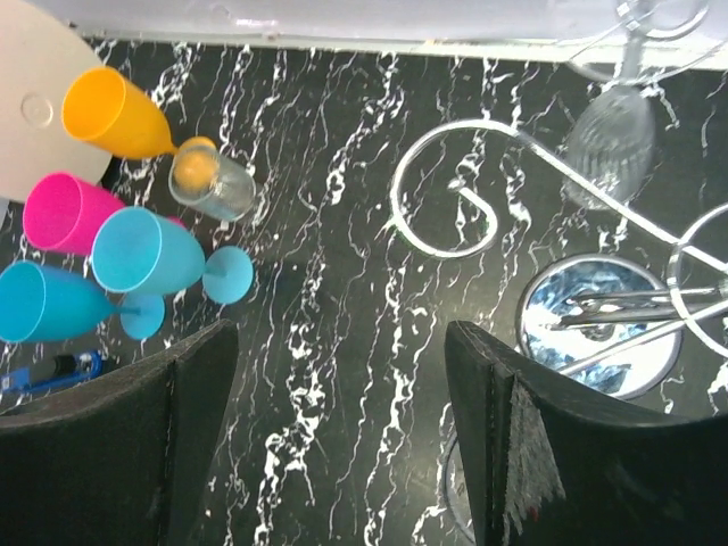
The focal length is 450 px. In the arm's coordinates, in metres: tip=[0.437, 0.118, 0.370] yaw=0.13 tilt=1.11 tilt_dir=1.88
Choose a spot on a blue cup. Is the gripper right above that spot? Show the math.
Blue cup: pixel (145, 253)
Going straight down, the gripper lands at: (460, 353)
Error right in the picture ≈ -0.316 m
Error up in the picture ≈ 0.108 m
Picture right, in the arm's axes = (cos(yaw), sin(yaw)) = (cos(0.13), sin(0.13)) = (0.992, 0.130)
Picture up, in the arm's axes = (-sin(yaw), cos(yaw)) = (-0.130, 0.992)
Move = error right × picture right + error up × picture up = -0.316 × (0.992, 0.130) + 0.108 × (-0.130, 0.992) = (-0.328, 0.066) m
Target = tip + move = (0.437, 0.118) + (-0.328, 0.066) = (0.109, 0.184) m
Distance to move = √((-0.328)² + 0.066²) = 0.335 m
Lined up (within 0.02 m)? 0.335 ≥ 0.02, so no
